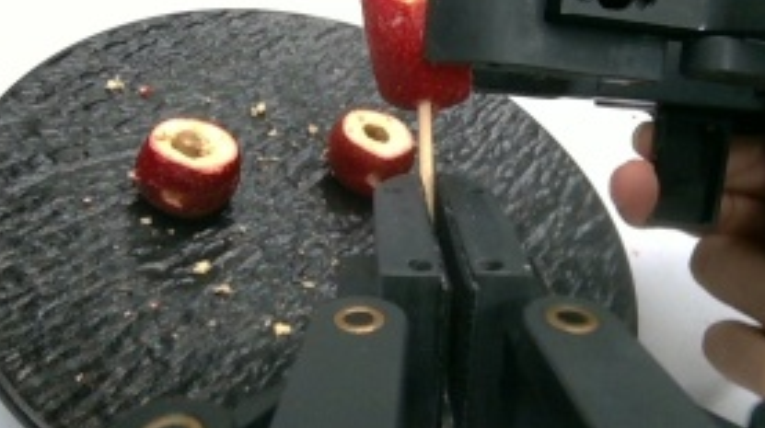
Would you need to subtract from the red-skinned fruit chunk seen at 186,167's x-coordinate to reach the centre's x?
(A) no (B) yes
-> (A) no
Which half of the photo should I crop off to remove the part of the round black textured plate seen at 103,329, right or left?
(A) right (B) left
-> (B) left
